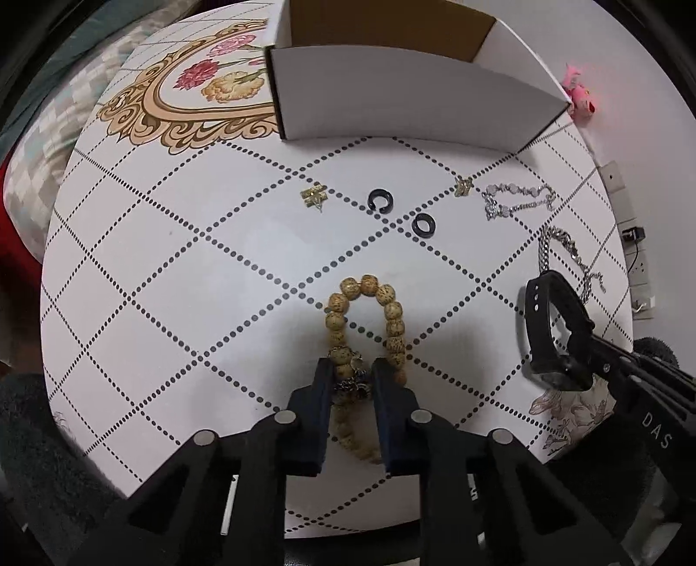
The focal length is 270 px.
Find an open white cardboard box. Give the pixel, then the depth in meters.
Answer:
(409, 105), 0.120 meters

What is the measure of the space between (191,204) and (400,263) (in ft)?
0.418

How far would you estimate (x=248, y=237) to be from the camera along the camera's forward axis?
0.133 meters

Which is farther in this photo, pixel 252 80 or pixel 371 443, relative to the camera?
pixel 252 80

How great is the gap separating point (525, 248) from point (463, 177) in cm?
6.3

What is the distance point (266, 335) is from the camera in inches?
5.07

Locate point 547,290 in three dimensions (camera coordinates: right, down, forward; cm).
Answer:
(10.8, -0.3, 11.8)

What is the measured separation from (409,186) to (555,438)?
0.208 meters

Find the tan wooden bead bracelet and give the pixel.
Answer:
(394, 311)

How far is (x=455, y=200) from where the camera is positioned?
0.148 meters

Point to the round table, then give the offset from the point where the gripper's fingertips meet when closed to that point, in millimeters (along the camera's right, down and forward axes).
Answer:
(131, 270), offset (-136, -50, -7)

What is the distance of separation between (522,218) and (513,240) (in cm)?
2.2

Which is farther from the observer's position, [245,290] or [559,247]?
[559,247]

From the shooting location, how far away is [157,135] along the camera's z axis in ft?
0.443

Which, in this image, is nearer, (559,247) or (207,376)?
(207,376)

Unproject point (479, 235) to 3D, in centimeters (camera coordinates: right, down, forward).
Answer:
(7.9, -3.7, 14.7)

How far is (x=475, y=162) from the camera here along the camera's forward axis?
15.4 centimetres

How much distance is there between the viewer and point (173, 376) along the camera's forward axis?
0.395 ft

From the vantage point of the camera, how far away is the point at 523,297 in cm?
14.5

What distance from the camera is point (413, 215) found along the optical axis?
0.471 feet
